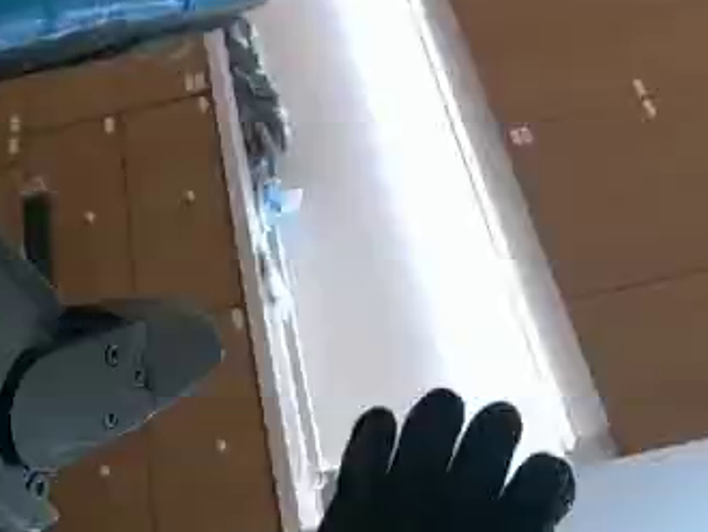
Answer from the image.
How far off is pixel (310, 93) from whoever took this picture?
The estimated depth of pixel (310, 93) from the camera is 2872 millimetres.

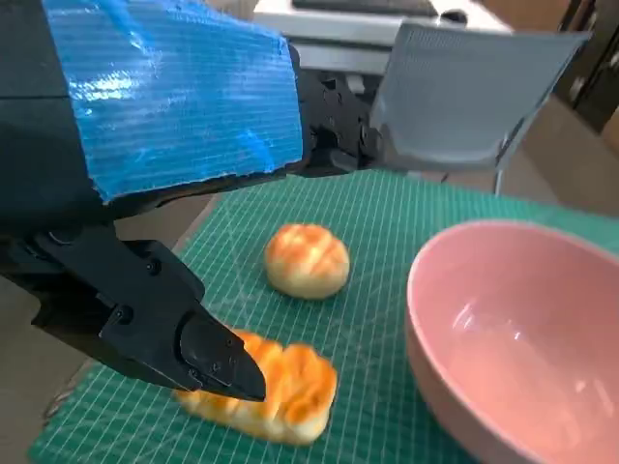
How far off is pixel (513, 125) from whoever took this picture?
The estimated depth of pixel (513, 125) from the camera is 978 millimetres.

